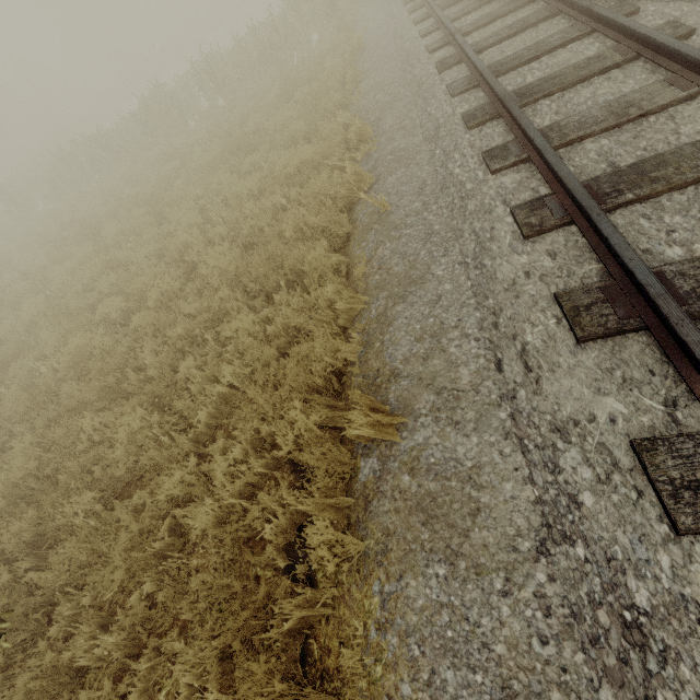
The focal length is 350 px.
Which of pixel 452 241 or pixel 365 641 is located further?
pixel 452 241

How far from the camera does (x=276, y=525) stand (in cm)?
308

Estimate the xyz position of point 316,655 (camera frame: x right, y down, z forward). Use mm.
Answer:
(-244, 2233, 2557)

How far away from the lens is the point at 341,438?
11.6 feet

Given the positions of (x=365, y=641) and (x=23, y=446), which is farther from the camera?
(x=23, y=446)

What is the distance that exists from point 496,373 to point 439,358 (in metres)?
0.49

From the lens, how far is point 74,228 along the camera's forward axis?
11352 millimetres

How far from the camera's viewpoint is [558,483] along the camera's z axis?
2.14 meters

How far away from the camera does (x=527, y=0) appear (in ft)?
20.9

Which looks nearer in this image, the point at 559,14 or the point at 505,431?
the point at 505,431

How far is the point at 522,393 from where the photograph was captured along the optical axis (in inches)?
101

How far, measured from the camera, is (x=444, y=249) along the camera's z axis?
3828 mm

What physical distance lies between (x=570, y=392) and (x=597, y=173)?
2398mm

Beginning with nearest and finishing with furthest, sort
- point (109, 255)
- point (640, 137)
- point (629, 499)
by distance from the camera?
point (629, 499)
point (640, 137)
point (109, 255)

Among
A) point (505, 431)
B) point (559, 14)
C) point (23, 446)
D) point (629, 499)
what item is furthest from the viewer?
point (559, 14)

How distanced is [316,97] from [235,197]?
12.0 ft

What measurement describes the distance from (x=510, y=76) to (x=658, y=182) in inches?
135

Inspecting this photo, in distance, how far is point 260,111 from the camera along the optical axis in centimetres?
1073

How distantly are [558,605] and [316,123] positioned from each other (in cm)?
920

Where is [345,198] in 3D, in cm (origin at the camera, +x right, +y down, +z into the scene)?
(-9, -263, 607)

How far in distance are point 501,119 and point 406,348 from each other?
11.7 feet

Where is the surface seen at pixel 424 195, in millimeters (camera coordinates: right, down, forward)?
(977, -2017, 4562)
